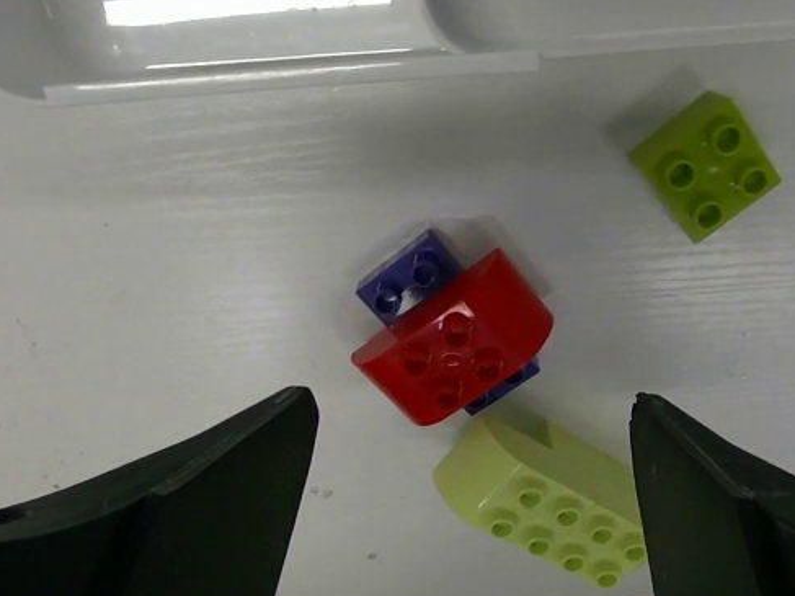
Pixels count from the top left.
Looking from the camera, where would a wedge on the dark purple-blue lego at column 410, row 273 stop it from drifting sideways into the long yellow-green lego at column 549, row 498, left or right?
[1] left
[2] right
[2]
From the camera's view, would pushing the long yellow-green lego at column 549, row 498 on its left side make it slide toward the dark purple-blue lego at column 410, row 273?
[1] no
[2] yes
[1]
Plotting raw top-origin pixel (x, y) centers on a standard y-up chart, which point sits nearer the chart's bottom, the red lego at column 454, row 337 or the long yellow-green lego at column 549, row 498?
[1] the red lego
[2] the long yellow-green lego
[1]
